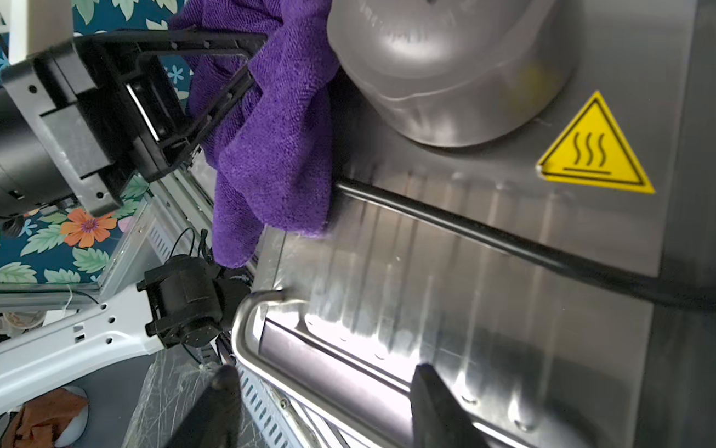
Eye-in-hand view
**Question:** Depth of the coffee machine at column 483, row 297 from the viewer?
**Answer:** 13.5 centimeters

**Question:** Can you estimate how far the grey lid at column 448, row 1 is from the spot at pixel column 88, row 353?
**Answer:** 43.0 centimeters

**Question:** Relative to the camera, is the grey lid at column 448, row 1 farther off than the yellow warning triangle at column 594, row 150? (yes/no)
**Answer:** No

